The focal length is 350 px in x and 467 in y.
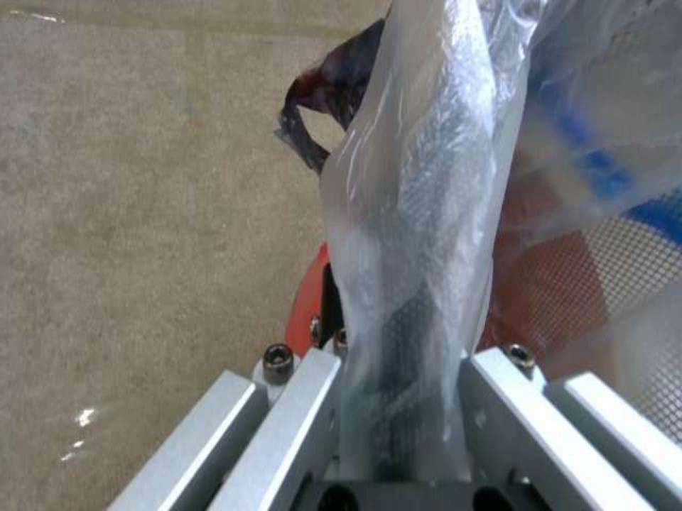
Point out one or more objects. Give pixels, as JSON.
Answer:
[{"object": "clear bag liner", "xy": [426, 177]}]

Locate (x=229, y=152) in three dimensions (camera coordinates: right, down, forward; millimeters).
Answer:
(-186, -129, 584)

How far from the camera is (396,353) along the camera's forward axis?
0.093 meters

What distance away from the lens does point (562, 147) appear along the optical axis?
16.7 cm

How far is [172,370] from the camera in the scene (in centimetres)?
41.6

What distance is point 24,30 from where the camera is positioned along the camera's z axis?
1.981ft

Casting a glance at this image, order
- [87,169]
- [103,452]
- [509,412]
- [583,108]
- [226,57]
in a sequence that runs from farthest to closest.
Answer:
[226,57] → [87,169] → [103,452] → [583,108] → [509,412]

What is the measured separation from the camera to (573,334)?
8.13 inches

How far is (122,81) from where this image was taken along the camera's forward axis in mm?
603

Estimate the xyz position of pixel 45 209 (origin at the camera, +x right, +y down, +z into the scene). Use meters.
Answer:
(-0.400, -0.046, 0.468)

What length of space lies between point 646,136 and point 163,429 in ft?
1.471

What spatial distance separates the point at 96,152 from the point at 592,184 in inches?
24.39

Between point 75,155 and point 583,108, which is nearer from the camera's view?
point 583,108

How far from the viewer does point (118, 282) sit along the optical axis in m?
0.446

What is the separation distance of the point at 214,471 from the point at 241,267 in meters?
0.441

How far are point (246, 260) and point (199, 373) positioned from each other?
13.5cm

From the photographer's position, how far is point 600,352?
196 millimetres

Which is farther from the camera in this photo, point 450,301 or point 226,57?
point 226,57
